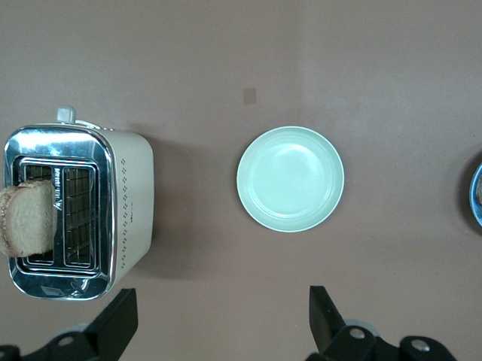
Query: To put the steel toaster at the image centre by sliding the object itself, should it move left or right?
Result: right
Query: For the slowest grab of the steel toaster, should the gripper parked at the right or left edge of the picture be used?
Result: right
